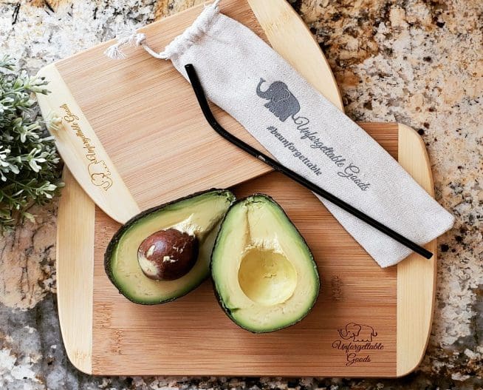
If I drew a straight line from the black bent straw @ <291, 172> to the bamboo cutting board @ <231, 345>, how long would it be (metres)? Return JSON.
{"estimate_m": 0.126}

What's the depth of the black bent straw in this frame (metres)? Return JSON.
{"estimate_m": 0.618}

How far back from the lens is the bamboo cutting board @ <231, 345> (metres)? Return JSON.
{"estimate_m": 0.625}

